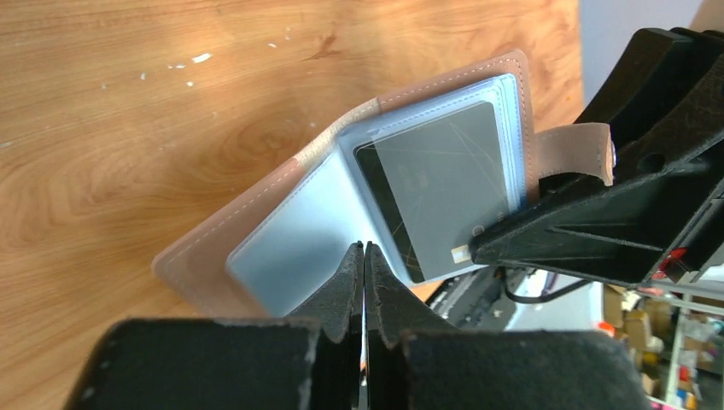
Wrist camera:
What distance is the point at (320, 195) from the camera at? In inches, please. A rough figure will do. The depth is 5 inches.
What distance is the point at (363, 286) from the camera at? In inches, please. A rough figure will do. The point at (363, 286) sits about 4 inches away.
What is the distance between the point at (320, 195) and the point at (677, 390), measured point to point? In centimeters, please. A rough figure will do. About 484 centimeters, straight-line.
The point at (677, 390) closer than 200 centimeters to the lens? No.
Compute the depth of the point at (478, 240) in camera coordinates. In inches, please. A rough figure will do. 7 inches from the camera.
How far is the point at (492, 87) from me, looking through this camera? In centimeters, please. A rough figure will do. Approximately 13 centimeters.
